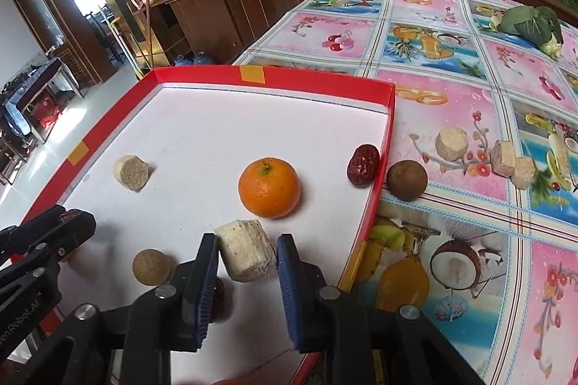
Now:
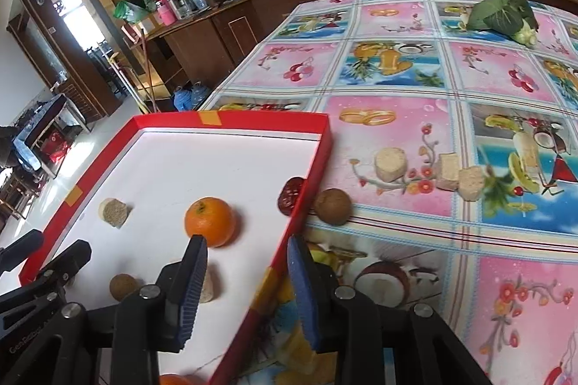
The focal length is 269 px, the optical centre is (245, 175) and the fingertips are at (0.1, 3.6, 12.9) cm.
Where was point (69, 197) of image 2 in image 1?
[73, 155]
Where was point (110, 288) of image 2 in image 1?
[133, 267]
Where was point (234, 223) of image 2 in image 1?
[299, 190]
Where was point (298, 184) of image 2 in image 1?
[371, 152]
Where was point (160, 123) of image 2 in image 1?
[185, 78]
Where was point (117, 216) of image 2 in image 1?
[137, 178]
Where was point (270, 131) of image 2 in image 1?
[322, 95]
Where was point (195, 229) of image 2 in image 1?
[258, 194]
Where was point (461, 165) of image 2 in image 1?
[515, 154]
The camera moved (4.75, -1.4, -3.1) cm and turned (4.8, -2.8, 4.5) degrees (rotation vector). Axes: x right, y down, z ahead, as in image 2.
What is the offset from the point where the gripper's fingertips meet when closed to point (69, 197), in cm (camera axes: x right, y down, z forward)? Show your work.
Same point in image 1: (73, 155)
Lens distortion: too large to triangulate
Estimated depth ~ 27.0 cm
Right of the camera ~ -21.0 cm
Down from the camera ~ 2.6 cm
Offset = (right, down, depth) - fingertips = (-21.0, 2.6, 27.0) - (0.1, 3.6, 12.9) = (-21.1, -1.0, 14.1) cm
If I closed now, would that point be between the fingertips? no
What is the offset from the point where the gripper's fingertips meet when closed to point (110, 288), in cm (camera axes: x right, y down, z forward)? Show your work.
Same point in image 1: (133, 267)
Lens distortion: too large to triangulate
Estimated depth ~ 17.0 cm
Right of the camera ~ -10.2 cm
Down from the camera ~ 8.5 cm
Offset = (right, down, depth) - fingertips = (-10.2, 8.5, 17.0) - (0.1, 3.6, 12.9) = (-10.3, 4.9, 4.1) cm
If I closed now, would that point be between the fingertips? no
